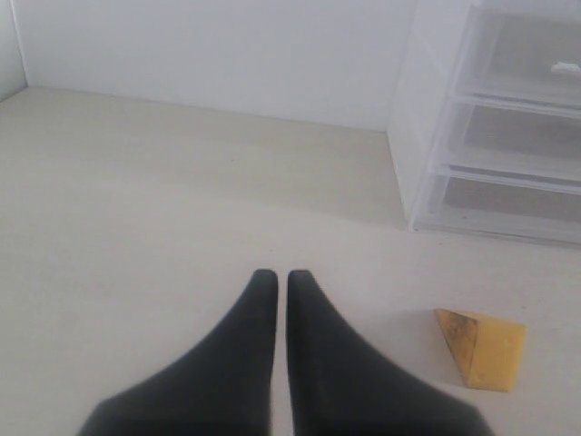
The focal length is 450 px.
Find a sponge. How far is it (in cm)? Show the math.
Pixel: (481, 347)
Edges: (448, 348), (521, 356)
Size in the image = sqrt((521 - 448)^2 + (356 - 348)^2) = 73 px
Actual size ≈ 5.2 cm
Depth = focal length * actual size / size in the image = 450 * 5.2 / 73 = 32.1 cm
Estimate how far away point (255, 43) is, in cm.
62.8
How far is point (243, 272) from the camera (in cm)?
39.8
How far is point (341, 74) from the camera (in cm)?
63.7
